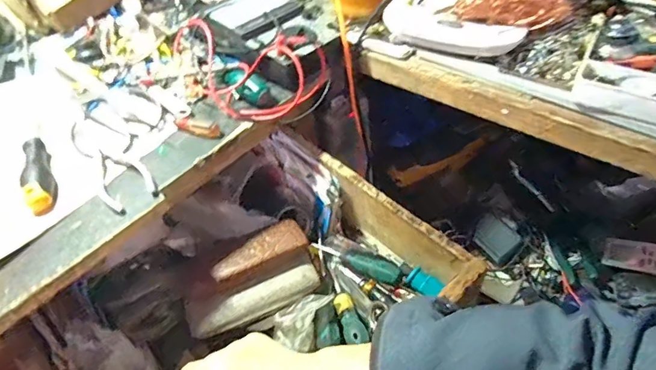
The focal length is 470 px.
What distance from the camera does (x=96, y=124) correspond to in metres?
0.53

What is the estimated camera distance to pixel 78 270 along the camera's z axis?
0.42 metres

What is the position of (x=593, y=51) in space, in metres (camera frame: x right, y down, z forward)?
(0.278, -0.139, 0.486)

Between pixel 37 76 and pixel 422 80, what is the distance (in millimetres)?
481

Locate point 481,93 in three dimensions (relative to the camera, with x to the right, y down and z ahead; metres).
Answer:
(0.169, -0.101, 0.514)

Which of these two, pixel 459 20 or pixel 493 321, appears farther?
pixel 459 20

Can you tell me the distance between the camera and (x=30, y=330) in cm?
49.1

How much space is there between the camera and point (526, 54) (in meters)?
0.53

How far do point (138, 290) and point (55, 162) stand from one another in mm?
167

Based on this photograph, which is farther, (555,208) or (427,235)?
(555,208)

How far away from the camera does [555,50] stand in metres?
0.52

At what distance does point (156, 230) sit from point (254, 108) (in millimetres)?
191

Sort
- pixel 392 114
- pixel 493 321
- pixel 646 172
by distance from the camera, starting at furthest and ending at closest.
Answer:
pixel 392 114
pixel 646 172
pixel 493 321

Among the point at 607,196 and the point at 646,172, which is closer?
the point at 646,172

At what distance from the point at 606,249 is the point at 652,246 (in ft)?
0.20

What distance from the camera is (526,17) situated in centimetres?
51.5

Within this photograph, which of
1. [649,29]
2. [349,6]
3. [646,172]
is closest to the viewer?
[646,172]

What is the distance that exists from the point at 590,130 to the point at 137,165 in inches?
18.07

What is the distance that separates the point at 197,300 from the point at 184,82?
25.9 centimetres

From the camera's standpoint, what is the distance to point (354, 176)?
56.7 centimetres

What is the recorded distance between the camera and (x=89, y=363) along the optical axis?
18.51 inches

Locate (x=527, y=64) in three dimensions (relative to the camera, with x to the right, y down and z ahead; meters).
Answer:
(0.222, -0.134, 0.518)

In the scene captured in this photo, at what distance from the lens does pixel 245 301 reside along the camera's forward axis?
512 mm
